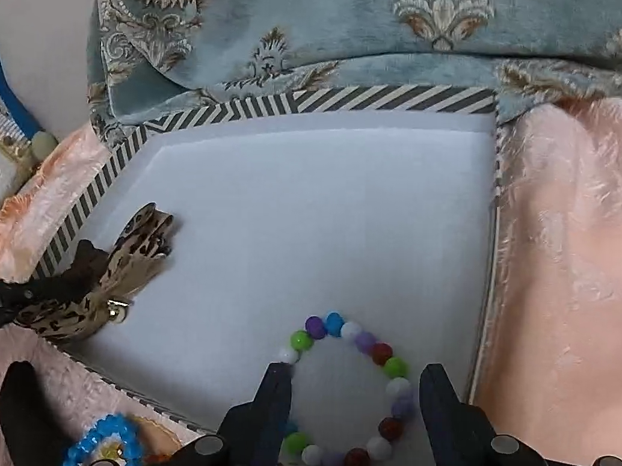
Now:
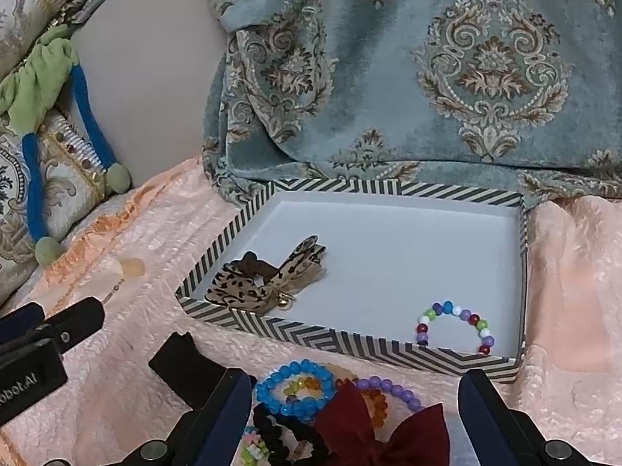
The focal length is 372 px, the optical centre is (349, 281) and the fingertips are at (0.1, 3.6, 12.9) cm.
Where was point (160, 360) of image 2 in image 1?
[1, 402]
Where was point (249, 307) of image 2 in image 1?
[67, 333]
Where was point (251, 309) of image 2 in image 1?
[68, 335]
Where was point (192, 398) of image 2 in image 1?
[13, 455]
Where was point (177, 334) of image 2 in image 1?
[16, 363]
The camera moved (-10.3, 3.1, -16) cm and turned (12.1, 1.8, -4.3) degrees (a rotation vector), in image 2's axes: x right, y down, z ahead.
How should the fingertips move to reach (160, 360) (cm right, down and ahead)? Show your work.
Match in image 1: (1, 402)
Lens distortion: too large to triangulate
Depth ≈ 30.6 cm
Right of the camera ≈ -17.4 cm
Down from the camera ≈ 7.3 cm
Offset = (right, down, depth) - fingertips = (-17.4, 7.3, 30.6) - (0.1, 3.6, 12.9) = (-17.5, 3.7, 17.7) cm
Would closing now pinch that exact spot? no
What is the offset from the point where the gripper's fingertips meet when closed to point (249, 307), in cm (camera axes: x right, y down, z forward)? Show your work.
Match in image 1: (67, 333)
Lens distortion: too large to triangulate
Depth ≈ 33.5 cm
Right of the camera ≈ -9.2 cm
Down from the camera ≈ 2.5 cm
Offset = (right, down, depth) - fingertips = (-9.2, 2.5, 33.5) - (0.1, 3.6, 12.9) = (-9.3, -1.1, 20.6) cm
Would closing now pinch that exact spot? no
